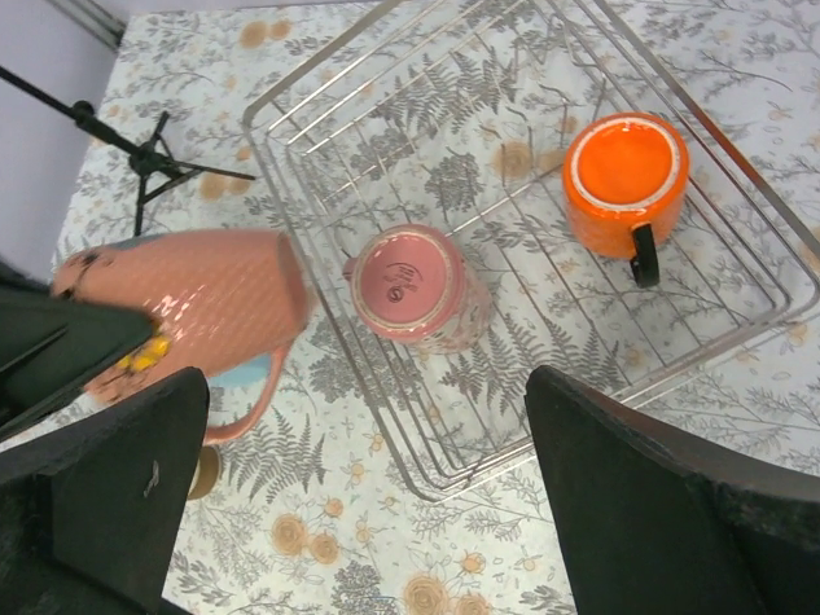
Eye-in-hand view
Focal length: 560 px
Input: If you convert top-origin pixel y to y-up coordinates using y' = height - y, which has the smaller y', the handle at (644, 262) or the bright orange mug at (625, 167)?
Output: The handle
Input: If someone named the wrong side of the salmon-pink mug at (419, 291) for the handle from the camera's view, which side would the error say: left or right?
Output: Left
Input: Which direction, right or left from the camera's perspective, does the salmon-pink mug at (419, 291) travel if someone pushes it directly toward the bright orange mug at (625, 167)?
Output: Right
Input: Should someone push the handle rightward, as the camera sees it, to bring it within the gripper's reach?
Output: No
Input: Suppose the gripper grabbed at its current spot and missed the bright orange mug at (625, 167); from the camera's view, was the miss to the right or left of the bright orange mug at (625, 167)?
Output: Left
